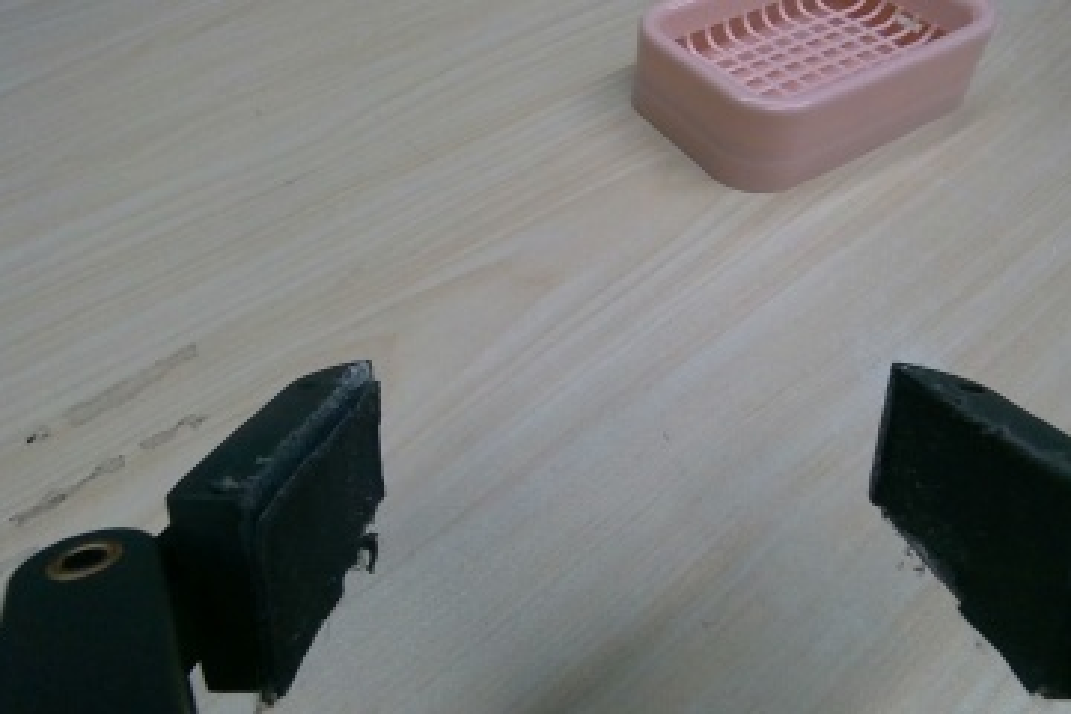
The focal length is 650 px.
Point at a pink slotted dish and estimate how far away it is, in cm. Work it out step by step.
Pixel: (777, 78)
Edge pixels: (635, 96), (962, 96)
Apparent span = 962 - 635 = 327 px
Actual span ~ 12.8 cm
Distance from the camera = focal length * actual span / apparent span = 650 * 12.8 / 327 = 25.4 cm
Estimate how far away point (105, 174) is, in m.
0.254
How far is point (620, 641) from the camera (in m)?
0.149
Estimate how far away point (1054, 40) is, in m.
0.285
